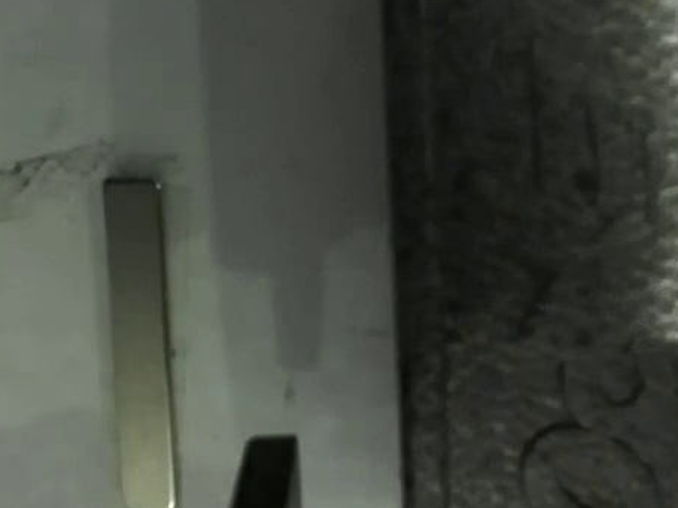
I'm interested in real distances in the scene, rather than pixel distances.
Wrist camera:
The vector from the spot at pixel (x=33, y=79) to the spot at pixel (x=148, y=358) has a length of 50 millimeters.
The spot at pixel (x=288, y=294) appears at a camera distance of 189 millimeters.
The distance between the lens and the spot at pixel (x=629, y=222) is 148 millimeters.
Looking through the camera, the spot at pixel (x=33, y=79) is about 191 millimeters away.
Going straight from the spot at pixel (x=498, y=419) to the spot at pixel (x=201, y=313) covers 61 millimeters.
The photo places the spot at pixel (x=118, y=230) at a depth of 189 millimeters.
